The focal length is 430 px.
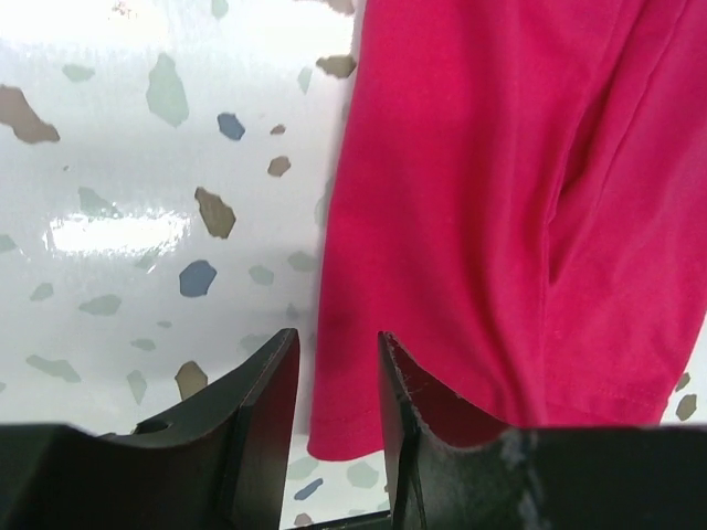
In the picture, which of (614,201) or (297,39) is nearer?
(297,39)

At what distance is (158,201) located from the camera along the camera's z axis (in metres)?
0.148

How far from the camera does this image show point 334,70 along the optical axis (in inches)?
5.77

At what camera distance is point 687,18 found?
0.163 metres

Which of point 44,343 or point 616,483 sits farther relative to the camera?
point 44,343

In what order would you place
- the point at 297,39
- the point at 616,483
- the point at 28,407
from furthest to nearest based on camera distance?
the point at 28,407
the point at 297,39
the point at 616,483

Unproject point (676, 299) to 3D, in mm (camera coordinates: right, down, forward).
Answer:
(153, 15, 206)

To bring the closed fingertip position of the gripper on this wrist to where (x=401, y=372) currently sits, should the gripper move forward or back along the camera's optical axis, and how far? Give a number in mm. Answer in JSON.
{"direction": "back", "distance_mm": 45}

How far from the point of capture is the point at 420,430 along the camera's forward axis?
6.9 cm

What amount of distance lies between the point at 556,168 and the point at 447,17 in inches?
2.64

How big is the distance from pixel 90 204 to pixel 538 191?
16.1cm

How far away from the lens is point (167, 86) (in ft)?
0.448

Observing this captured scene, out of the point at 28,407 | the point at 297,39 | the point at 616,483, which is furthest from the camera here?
the point at 28,407

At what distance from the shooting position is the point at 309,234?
164 mm

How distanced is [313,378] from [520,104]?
0.136 m

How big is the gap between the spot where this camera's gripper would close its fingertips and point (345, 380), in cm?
3.5

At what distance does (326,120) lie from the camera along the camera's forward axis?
0.152 m

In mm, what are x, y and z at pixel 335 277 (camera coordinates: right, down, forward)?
(-10, 3, 162)

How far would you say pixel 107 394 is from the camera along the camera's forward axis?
0.546ft

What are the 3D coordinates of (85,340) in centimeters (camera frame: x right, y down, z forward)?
(-10.2, 2.7, 15.7)

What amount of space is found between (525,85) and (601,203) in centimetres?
6.1

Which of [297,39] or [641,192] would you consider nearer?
[297,39]

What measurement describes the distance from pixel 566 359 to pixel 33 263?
222mm

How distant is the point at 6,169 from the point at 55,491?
14.2 cm

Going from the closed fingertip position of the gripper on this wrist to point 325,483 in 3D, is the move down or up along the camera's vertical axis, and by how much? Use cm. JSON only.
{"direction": "down", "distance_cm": 7.9}

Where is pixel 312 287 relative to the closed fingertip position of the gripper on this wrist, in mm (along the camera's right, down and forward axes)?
(-11, -17, 23)

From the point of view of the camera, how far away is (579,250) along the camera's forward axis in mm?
181
